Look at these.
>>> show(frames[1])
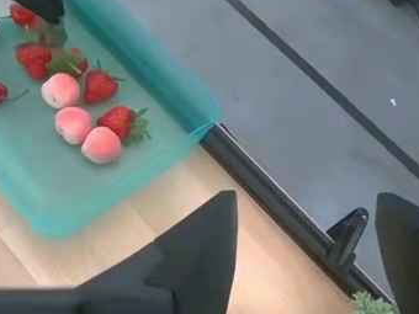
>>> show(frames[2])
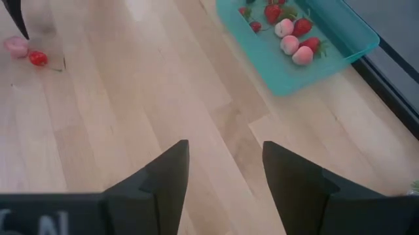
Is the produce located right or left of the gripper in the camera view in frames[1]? Left
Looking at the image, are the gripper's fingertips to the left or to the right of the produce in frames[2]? Left
